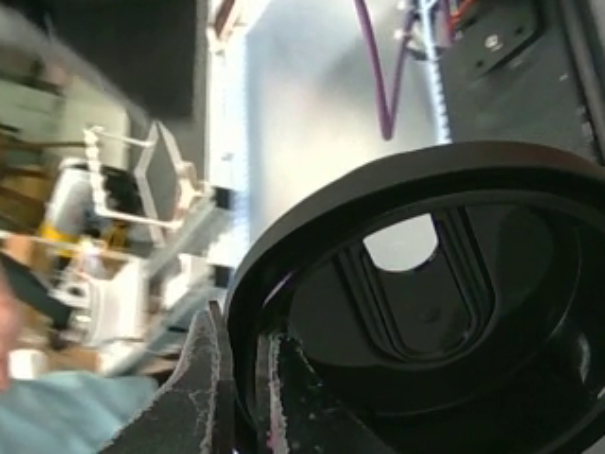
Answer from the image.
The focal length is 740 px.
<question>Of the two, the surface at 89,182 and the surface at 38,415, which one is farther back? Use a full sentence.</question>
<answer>Given the surface at 89,182 and the surface at 38,415, the farther one from the lens is the surface at 89,182.</answer>
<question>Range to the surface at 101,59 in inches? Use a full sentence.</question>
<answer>The depth of the surface at 101,59 is 8 in.</answer>
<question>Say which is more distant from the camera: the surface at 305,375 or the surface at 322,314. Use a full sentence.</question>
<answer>Of the surface at 305,375 and the surface at 322,314, the one farther from the camera is the surface at 322,314.</answer>
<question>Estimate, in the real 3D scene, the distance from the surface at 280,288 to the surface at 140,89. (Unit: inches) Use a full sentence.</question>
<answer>The surface at 140,89 lies at a distance from the surface at 280,288 of about 4 in.</answer>
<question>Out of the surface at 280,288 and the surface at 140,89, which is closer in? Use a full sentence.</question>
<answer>The surface at 280,288 and the surface at 140,89 differ in depth, and the closer of them is the surface at 280,288.</answer>
